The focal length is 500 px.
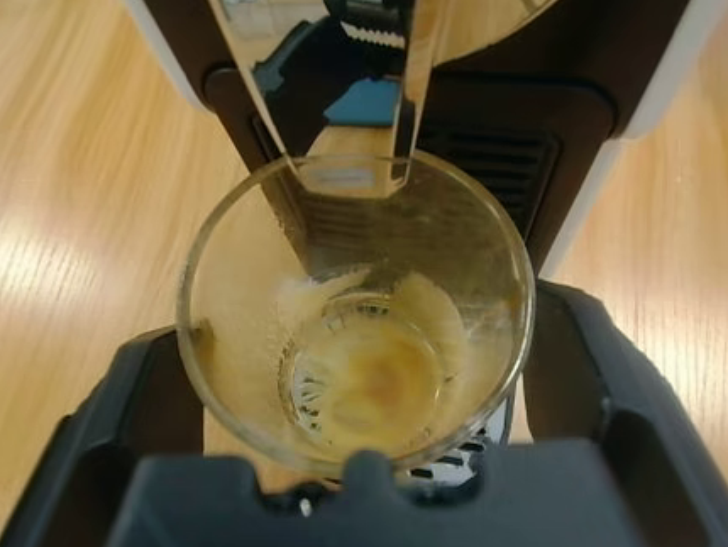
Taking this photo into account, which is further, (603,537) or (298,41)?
(298,41)

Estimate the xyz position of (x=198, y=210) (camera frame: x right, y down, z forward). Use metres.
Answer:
(-0.080, -0.030, 0.251)

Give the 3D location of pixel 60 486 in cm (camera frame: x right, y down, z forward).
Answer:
(-4.4, 3.1, 6.9)

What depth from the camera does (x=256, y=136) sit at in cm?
11.6

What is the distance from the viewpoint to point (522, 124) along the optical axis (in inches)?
4.08

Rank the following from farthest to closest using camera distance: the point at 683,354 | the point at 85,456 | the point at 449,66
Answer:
the point at 683,354, the point at 449,66, the point at 85,456

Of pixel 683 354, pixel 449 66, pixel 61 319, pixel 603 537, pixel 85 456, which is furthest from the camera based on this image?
pixel 61 319

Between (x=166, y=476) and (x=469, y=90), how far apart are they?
0.275ft

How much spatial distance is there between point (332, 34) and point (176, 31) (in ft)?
0.12

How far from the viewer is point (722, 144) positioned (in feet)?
0.76

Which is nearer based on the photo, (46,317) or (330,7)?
(330,7)

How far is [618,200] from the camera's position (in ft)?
0.74

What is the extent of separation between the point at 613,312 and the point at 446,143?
13.2 centimetres

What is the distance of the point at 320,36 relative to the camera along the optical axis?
7.8 centimetres

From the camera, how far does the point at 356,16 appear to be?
0.246 ft

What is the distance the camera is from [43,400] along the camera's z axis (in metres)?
0.22

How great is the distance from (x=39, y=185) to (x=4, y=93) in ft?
0.25

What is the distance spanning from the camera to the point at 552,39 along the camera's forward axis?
88 mm

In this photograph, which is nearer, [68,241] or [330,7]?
[330,7]

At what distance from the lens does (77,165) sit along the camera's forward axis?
0.894ft

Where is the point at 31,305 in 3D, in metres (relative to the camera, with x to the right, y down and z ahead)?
(-0.159, 0.015, 0.239)

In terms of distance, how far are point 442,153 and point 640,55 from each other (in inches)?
1.56

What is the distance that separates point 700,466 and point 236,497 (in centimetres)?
6.1
